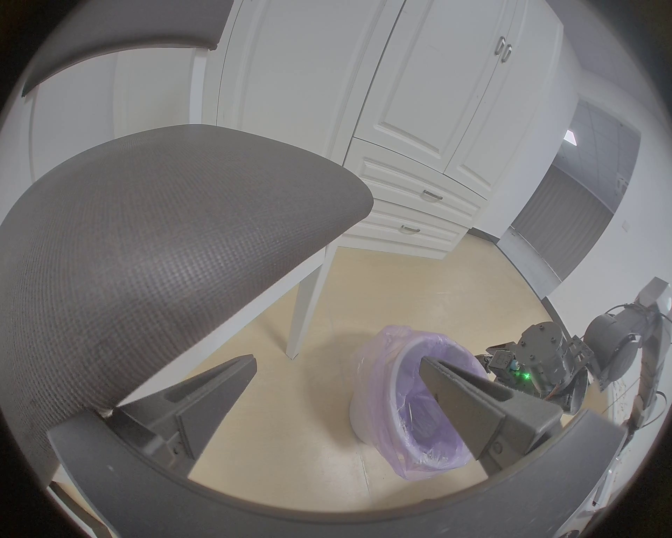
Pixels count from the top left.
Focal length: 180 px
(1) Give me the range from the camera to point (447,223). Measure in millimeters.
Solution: 803mm.
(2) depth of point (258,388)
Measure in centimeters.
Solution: 35.5cm.
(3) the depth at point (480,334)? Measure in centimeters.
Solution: 68.4cm.
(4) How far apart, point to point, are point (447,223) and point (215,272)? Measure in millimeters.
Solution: 985mm.
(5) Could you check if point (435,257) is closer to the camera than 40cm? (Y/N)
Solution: N.
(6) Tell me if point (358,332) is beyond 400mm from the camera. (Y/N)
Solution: Y.
